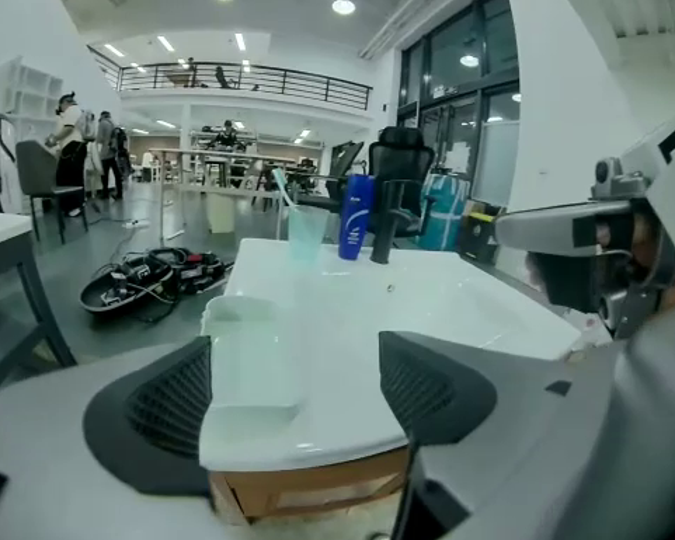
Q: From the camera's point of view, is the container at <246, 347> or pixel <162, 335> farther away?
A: Pixel <162, 335>
